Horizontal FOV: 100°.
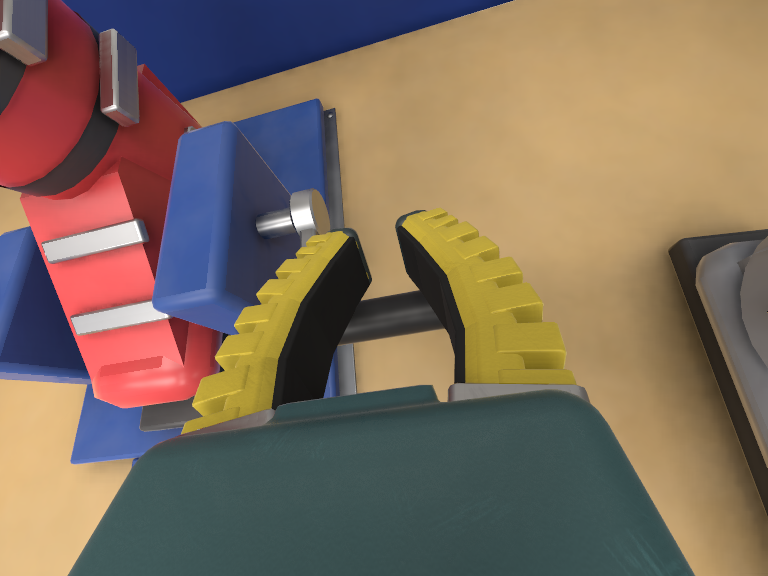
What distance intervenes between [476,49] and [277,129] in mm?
261

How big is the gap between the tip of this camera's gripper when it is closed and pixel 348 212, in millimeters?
224

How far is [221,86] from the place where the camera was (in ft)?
1.608

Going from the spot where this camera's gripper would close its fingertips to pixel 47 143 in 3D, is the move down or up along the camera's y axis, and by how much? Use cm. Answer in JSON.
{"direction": "up", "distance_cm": 6.5}

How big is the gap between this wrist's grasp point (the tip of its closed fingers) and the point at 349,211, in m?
0.224

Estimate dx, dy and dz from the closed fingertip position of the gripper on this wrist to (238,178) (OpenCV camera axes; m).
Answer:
(-0.085, -0.050, 0.051)

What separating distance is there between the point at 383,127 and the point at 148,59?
353 mm

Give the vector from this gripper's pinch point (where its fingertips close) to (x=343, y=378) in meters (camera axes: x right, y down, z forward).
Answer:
(-0.035, 0.095, 0.146)

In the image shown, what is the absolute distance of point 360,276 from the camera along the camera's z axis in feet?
0.449

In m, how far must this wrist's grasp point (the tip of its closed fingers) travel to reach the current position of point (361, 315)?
0.038

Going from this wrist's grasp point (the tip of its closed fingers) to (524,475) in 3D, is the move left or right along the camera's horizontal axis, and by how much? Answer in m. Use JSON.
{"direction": "right", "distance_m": 0.018}

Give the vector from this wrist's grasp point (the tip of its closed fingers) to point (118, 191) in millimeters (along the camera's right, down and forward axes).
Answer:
(-174, -48, 72)

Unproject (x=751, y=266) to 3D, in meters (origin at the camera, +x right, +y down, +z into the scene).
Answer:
(0.210, -0.012, 0.184)

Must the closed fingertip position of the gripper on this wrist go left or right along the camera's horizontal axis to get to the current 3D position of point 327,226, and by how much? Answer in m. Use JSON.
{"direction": "left", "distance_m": 0.036}

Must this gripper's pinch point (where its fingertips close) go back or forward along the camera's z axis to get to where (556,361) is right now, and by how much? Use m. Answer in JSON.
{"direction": "back", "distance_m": 0.074}

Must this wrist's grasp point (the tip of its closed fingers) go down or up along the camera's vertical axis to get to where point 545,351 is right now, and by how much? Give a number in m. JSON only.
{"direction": "down", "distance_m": 0.028}

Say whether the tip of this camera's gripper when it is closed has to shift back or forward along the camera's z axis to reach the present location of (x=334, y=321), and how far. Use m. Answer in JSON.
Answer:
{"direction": "back", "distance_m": 0.022}

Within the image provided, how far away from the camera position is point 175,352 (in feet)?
0.758

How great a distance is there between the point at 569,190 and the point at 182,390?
0.370 m

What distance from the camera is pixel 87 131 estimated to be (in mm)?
190
